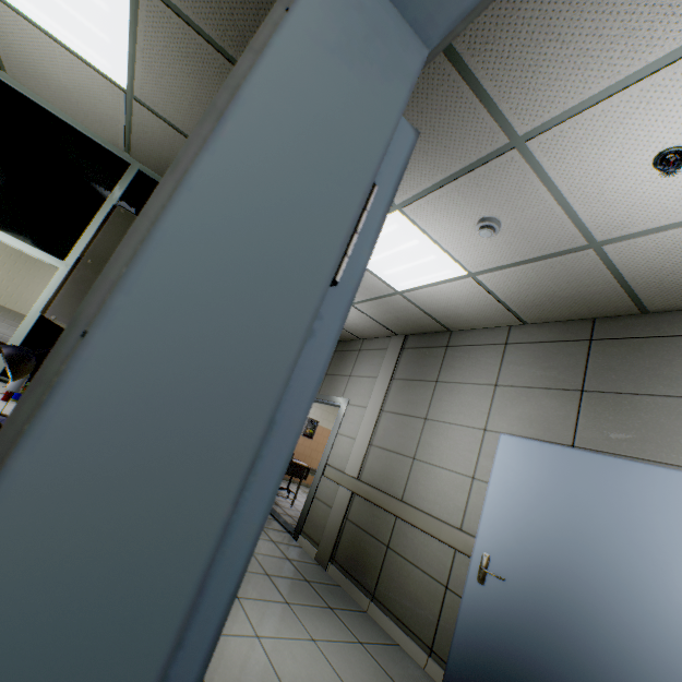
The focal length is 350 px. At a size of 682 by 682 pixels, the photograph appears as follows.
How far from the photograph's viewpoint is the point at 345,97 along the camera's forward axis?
48 centimetres

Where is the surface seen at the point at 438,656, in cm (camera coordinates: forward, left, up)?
(293, -82, -265)

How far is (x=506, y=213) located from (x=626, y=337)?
1.58 m

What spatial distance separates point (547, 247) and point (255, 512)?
9.23 feet

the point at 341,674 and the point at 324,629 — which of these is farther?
the point at 324,629

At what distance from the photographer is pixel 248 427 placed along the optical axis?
388mm

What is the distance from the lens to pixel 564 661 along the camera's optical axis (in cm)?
220

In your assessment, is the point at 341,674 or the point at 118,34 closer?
the point at 118,34

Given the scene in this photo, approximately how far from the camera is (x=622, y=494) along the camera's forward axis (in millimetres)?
2358

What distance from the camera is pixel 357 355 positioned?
6116mm

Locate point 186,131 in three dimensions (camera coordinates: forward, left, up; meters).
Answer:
(2.85, 1.26, 1.71)

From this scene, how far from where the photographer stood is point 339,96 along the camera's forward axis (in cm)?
48

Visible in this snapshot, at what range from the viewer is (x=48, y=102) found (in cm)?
316

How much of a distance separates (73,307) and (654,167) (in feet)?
10.7

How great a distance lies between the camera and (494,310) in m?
3.67

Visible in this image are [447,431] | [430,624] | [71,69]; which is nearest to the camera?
[71,69]

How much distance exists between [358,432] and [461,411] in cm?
170

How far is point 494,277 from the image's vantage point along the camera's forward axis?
3.15m

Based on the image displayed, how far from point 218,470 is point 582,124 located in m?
2.26

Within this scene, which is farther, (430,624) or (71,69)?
(430,624)

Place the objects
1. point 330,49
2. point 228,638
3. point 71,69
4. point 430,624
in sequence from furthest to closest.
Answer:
point 430,624 > point 71,69 > point 228,638 > point 330,49

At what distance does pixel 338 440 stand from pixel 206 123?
208 inches

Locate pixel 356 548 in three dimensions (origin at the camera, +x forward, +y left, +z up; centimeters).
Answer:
(416, -18, -247)
